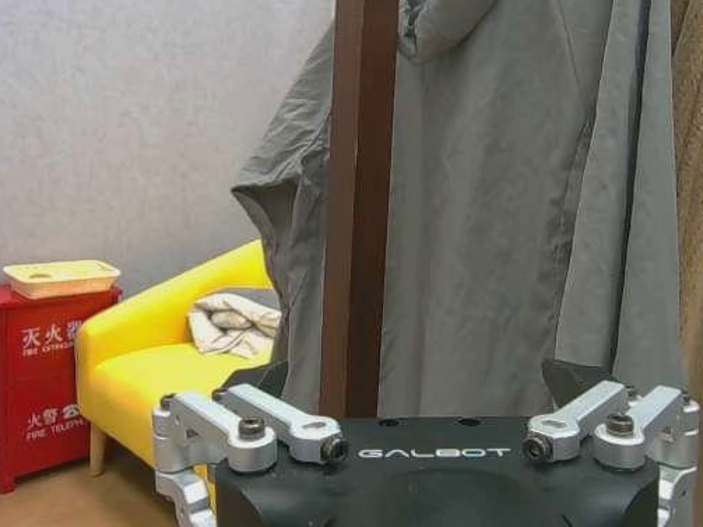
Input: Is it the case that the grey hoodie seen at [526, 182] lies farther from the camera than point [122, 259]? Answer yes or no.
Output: no
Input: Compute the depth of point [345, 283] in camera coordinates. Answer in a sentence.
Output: From where the picture was taken, point [345, 283] is about 1.5 feet away.
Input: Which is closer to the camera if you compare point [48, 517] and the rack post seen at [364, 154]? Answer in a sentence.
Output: Between point [48, 517] and the rack post seen at [364, 154], the one closer to the camera is the rack post seen at [364, 154].
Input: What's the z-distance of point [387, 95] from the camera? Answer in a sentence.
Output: In this image, the depth of point [387, 95] is roughly 1.4 feet.
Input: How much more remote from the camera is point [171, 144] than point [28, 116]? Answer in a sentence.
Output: The distance from the camera to point [171, 144] exceeds that to point [28, 116] by 1.1 feet.
